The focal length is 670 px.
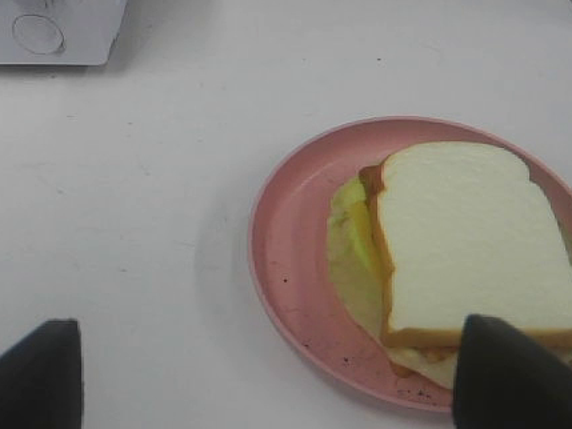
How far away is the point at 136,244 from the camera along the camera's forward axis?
0.428 metres

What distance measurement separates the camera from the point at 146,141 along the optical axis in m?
0.486

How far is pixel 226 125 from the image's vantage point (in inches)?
19.60

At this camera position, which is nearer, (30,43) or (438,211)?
(438,211)

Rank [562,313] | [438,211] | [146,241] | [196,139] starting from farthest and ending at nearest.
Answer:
[196,139] → [146,241] → [438,211] → [562,313]

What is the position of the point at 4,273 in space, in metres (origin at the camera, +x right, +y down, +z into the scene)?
(-0.175, 0.037, 0.413)

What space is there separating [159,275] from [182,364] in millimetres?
63

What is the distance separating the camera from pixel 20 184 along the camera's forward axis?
45.8 centimetres

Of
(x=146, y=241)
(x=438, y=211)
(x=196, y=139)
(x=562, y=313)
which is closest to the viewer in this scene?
(x=562, y=313)

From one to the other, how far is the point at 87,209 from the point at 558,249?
29.1 cm

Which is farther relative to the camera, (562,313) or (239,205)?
(239,205)

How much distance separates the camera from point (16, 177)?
1.515ft

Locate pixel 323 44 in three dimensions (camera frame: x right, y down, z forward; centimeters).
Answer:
(3.2, -14.4, 56.1)

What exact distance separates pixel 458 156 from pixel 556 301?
10.5cm

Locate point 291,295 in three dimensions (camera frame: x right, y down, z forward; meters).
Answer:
(0.003, 0.048, 0.400)

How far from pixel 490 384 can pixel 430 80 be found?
0.454m

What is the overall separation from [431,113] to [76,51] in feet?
0.901

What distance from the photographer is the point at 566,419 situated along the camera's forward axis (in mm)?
86

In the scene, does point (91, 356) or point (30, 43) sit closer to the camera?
point (91, 356)

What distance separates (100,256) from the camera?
1.386ft

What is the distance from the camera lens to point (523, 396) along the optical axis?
9.7cm

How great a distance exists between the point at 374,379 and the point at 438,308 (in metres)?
0.060

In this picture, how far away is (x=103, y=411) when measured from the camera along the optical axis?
1.182 ft
